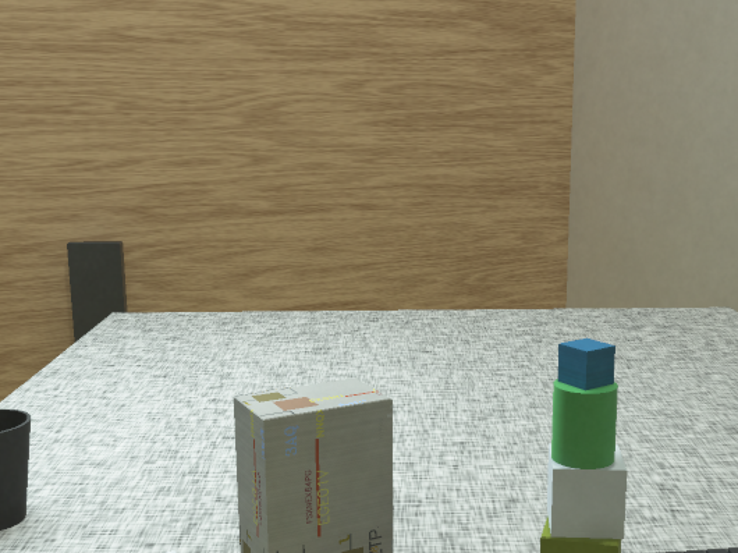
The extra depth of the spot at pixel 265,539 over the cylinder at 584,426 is 6.8 inches.
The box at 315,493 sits 28.6 inches from the camera.
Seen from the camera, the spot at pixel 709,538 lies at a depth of 33.2 inches.
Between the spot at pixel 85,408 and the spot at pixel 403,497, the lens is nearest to the spot at pixel 403,497.
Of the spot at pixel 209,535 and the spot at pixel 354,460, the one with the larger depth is the spot at pixel 209,535.
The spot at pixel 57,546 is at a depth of 33.8 inches.
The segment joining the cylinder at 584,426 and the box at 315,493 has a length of 9.9 inches.
